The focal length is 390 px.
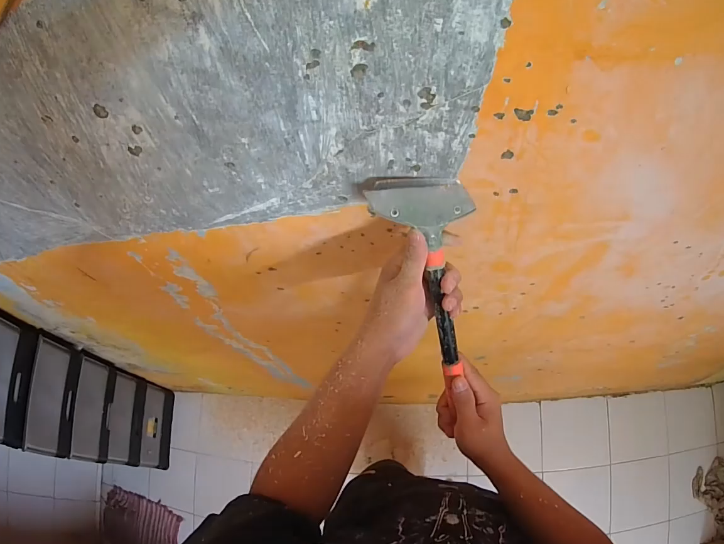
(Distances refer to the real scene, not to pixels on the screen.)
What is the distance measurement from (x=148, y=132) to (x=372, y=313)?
0.935ft

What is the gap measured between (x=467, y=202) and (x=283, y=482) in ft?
1.121

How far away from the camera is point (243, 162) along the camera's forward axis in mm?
354

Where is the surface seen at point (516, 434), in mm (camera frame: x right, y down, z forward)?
(591, 627, 1316)

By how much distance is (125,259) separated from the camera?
1.772ft

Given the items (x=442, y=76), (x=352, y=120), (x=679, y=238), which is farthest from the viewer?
(x=679, y=238)

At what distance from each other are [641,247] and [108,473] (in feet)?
7.978

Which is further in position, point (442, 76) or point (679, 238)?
point (679, 238)

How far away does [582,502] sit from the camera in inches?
43.69

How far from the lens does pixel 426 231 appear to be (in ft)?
1.209

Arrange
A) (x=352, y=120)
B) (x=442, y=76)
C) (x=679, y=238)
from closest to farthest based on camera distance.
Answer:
(x=442, y=76)
(x=352, y=120)
(x=679, y=238)

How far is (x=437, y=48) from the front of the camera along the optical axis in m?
0.234

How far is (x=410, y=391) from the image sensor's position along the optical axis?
1.402m

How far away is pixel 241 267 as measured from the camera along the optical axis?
0.554 metres

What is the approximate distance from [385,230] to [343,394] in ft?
0.635

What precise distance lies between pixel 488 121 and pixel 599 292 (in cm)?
42.4

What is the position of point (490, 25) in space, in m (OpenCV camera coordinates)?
(0.080, -0.167, 0.211)

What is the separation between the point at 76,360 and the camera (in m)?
1.124

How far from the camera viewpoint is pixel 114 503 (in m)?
1.466

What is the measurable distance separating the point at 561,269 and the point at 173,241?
0.548 meters

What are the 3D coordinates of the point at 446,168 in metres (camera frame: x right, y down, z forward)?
(0.077, -0.097, 0.347)
